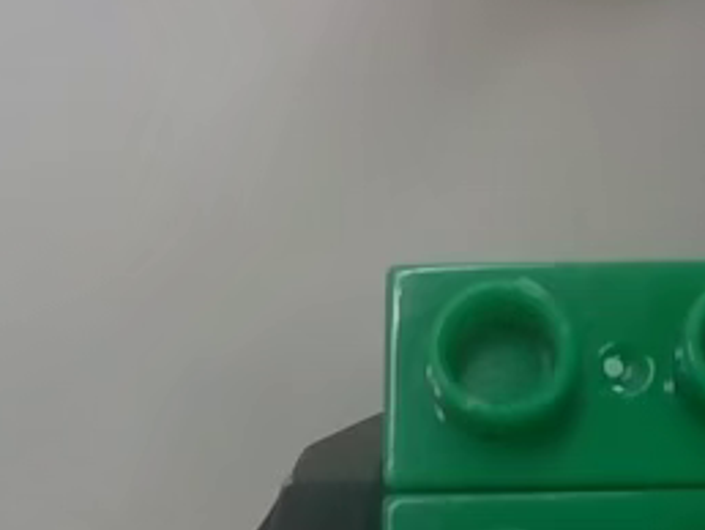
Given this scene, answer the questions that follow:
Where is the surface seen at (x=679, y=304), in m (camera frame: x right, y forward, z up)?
(0.023, 0.074, -0.003)

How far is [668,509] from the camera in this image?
70 mm

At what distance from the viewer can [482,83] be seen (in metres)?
0.136

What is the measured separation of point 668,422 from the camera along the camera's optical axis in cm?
7.2

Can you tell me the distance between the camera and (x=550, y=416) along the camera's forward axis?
72 mm

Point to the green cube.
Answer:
[629,501]

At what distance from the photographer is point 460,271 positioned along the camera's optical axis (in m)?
0.078

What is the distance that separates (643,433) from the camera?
7.2cm

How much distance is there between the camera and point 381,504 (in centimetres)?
7.6

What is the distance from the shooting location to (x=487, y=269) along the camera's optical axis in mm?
77
